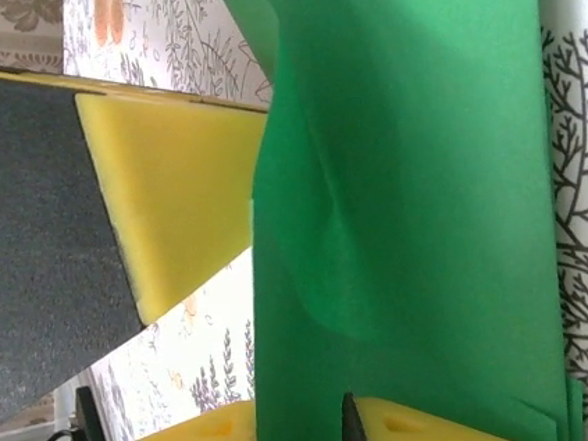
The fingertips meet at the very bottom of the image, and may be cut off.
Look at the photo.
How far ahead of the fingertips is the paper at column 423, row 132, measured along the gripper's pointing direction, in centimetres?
1.2 centimetres.
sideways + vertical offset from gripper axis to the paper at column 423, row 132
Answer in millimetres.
Right: 18 millimetres / up: 48 millimetres.
